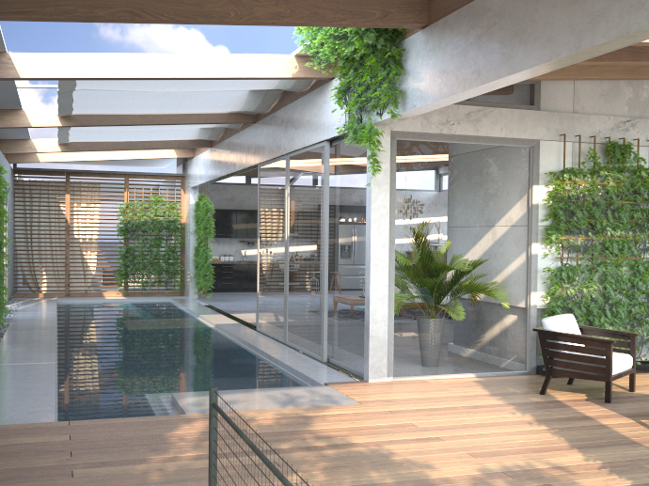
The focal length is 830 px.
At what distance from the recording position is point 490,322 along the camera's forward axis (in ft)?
30.2

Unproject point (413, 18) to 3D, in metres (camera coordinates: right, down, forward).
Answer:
(0.79, -1.99, 7.39)

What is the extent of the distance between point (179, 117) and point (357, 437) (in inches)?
334

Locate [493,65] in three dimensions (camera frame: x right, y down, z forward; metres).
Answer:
(1.27, -1.34, 6.26)

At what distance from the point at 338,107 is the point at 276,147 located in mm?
2932

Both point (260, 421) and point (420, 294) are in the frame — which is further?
point (420, 294)

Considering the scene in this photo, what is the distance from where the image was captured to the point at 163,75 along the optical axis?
30.6 feet

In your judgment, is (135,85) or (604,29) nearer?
(604,29)

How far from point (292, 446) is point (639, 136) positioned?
6046 millimetres

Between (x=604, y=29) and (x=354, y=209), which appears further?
(x=354, y=209)

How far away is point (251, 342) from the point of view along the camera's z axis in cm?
1219

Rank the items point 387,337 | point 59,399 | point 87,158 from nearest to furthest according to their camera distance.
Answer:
point 59,399 → point 387,337 → point 87,158

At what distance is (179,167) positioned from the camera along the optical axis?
21536mm

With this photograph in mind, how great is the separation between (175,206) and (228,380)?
1260cm

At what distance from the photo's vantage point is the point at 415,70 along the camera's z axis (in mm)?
7650

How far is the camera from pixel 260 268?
13.6m

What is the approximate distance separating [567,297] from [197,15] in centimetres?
510

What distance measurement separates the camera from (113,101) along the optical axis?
11.9 metres

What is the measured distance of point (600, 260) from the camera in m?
9.45

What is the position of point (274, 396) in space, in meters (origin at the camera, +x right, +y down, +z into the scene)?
(-0.48, 1.46, 7.96)

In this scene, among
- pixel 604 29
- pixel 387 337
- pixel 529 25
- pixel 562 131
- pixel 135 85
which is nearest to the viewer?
pixel 604 29

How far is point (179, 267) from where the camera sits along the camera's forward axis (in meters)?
21.4

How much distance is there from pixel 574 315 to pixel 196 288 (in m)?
12.6
